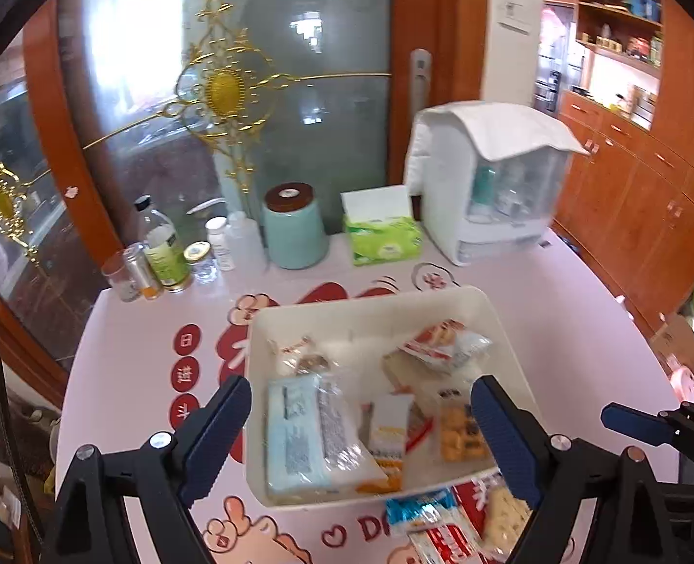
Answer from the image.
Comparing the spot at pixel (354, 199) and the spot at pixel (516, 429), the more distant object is the spot at pixel (354, 199).
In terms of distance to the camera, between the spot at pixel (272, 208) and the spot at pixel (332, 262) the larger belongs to the spot at pixel (332, 262).
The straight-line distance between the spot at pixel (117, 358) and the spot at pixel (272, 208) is 39.8 cm.
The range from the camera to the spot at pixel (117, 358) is 42.2 cm.
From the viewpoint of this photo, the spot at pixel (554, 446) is 6.0 cm away.
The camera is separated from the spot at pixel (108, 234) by 48.0 cm.
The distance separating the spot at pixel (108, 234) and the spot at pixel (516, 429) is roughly 70.1 cm.
